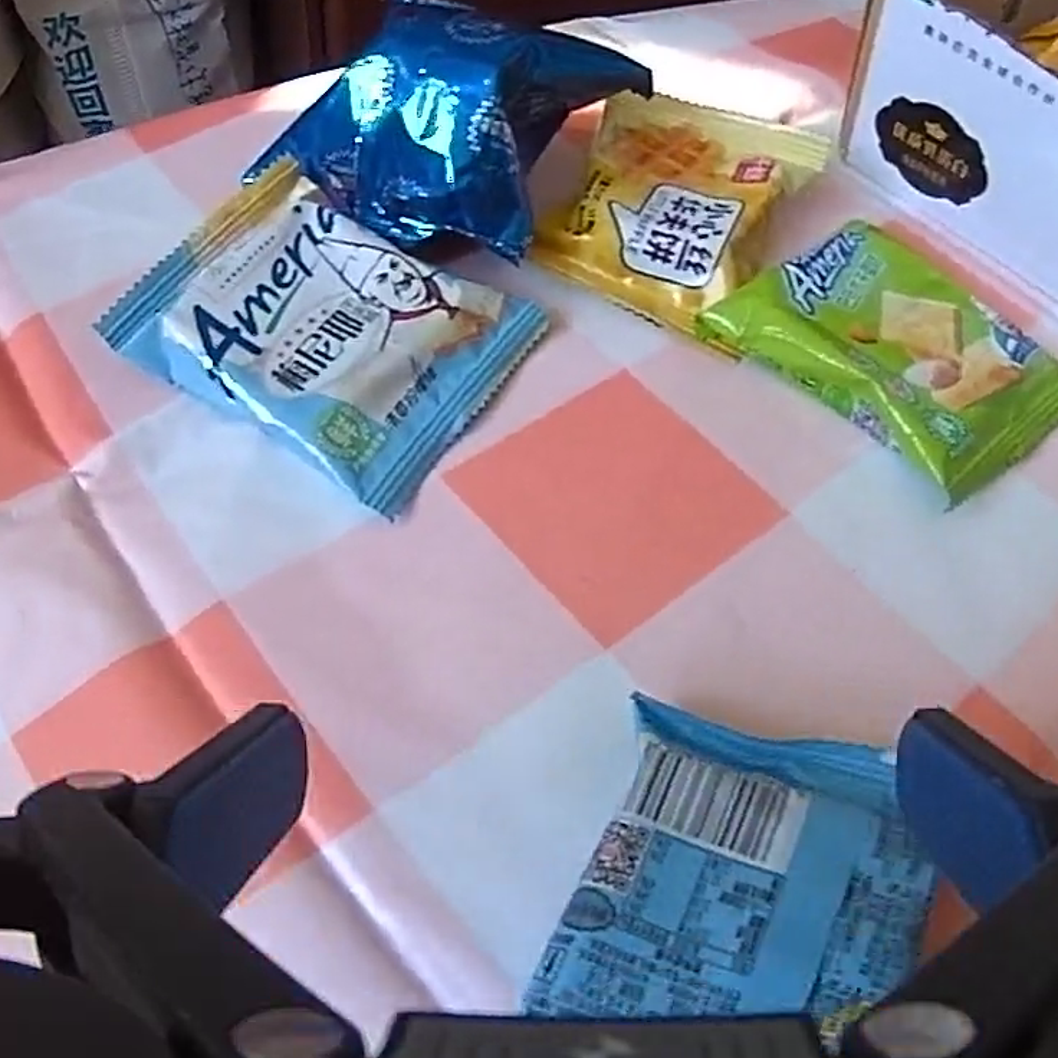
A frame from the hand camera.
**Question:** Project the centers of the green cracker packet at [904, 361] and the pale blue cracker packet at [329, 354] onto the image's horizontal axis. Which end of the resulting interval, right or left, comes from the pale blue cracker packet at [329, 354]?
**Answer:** left

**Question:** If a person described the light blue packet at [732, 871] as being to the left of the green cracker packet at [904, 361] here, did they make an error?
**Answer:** no

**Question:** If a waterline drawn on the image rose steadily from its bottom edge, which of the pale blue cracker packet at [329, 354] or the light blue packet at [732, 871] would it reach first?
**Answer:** the light blue packet

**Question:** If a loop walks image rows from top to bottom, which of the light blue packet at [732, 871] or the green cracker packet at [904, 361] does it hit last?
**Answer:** the light blue packet

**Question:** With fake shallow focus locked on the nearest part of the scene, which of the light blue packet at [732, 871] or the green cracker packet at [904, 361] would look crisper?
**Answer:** the light blue packet

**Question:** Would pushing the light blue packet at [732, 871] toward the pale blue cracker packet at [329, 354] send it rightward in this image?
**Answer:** no

